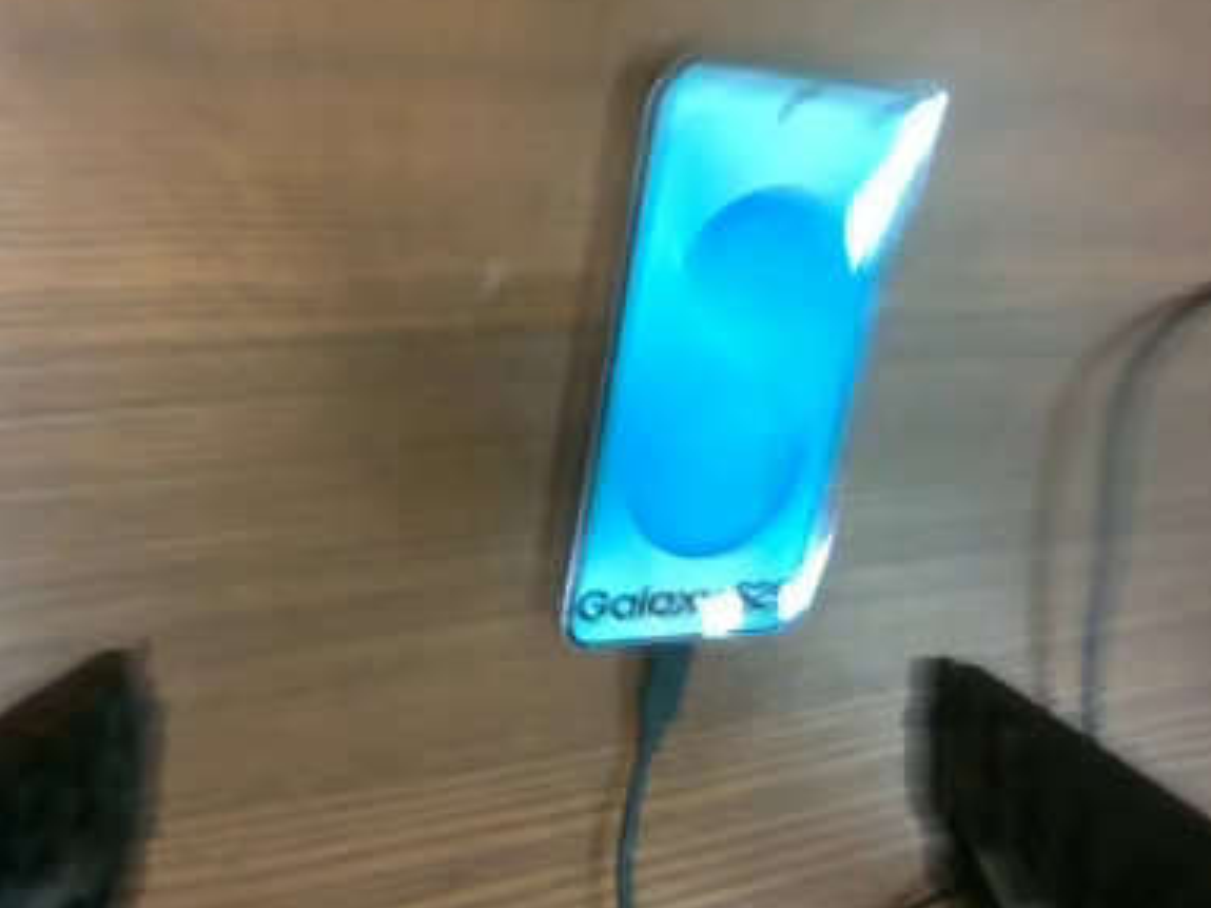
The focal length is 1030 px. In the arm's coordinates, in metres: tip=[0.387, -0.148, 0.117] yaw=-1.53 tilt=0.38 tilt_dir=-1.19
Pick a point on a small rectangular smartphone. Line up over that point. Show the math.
Small rectangular smartphone: pixel (785, 156)
Going straight down, the gripper lands at: (322, 312)
Offset right in the image ≈ 0.105 m
Offset up in the image ≈ 0.029 m
Image right, in the arm's axes = (cos(yaw), sin(yaw)) = (cos(-1.53), sin(-1.53)) = (0.041, -0.999)
Image up, in the arm's axes = (-sin(yaw), cos(yaw)) = (0.999, 0.041)
Move = offset right × image right + offset up × image up = 0.105 × (0.041, -0.999) + 0.029 × (0.999, 0.041) = (0.033, -0.104) m
New position = tip + move = (0.387, -0.148) + (0.033, -0.104) = (0.420, -0.252) m
Distance to move = √(0.033² + (-0.104)²) = 0.109 m
Lined up before the move (within 0.02 m)? 0.109 ≥ 0.02, so no
